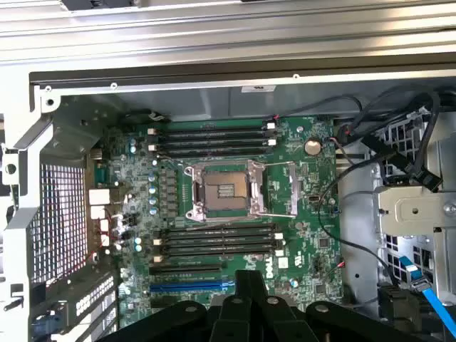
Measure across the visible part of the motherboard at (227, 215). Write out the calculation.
Real size ≈ 26.6 cm
Edges: (109, 227), (316, 207)
Size in the image = sqrt((316 - 109)^2 + (227 - 207)^2) = 208 px
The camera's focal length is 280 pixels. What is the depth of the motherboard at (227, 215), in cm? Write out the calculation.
Distance = focal length * real size / size in the image = 280 * 26.6 / 208 = 35.8 cm
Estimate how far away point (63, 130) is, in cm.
24.4
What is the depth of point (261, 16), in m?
0.375
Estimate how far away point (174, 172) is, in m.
0.358
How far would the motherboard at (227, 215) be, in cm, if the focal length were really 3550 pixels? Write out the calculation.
Distance = focal length * real size / size in the image = 3550 * 26.6 / 208 = 454.0 cm
